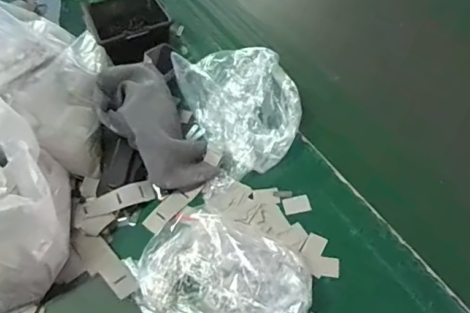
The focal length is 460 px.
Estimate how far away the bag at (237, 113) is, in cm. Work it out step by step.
Edges: (217, 51), (273, 167)
Real span ≈ 17.4 cm
Span in pixels = √((273 − 217)² + (167 − 51)²) = 129 px
Depth = focal length × real span / span in pixels = 460 × 17.4 / 129 = 62.0 cm
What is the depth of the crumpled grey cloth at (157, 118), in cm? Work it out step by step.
Edges: (111, 66), (190, 189)
Real span ≈ 18.6 cm
Span in pixels = √((190 − 111)² + (189 − 66)²) = 146 px
Depth = focal length × real span / span in pixels = 460 × 18.6 / 146 = 58.6 cm
